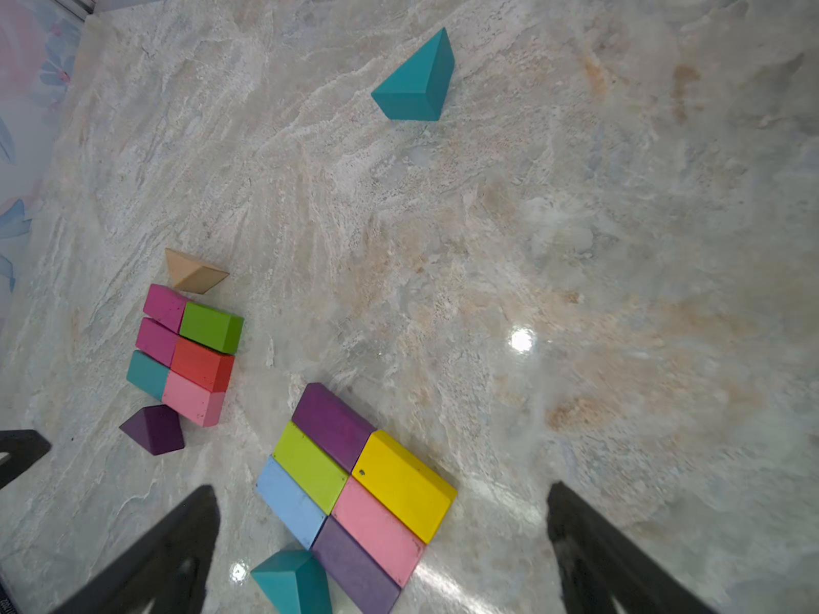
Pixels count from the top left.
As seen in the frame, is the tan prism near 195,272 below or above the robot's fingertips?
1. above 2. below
1

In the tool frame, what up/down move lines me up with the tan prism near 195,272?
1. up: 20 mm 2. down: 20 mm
2

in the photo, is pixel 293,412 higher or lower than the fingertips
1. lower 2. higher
2

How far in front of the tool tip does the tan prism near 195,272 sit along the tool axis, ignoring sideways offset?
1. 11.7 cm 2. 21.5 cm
2

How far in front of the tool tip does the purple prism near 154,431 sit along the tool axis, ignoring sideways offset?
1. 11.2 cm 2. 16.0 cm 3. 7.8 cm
2

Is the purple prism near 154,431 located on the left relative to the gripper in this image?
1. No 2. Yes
2

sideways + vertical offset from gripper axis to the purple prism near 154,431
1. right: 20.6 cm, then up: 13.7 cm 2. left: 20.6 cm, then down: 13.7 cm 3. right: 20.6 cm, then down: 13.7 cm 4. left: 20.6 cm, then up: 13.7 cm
2

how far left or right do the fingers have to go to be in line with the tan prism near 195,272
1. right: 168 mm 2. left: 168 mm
2

